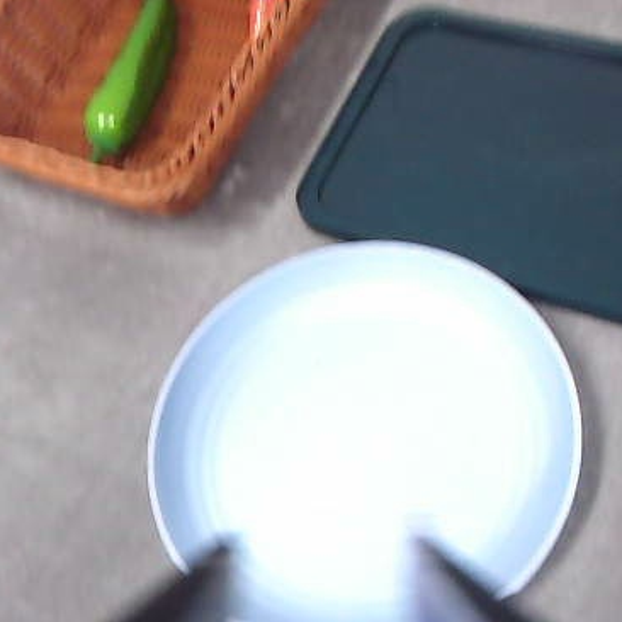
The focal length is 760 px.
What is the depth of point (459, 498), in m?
0.349
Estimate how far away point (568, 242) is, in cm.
38.5
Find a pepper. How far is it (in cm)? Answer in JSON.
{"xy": [130, 75], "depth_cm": 44.1}
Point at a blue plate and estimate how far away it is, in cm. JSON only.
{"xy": [362, 305], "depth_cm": 40.0}
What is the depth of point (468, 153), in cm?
42.0
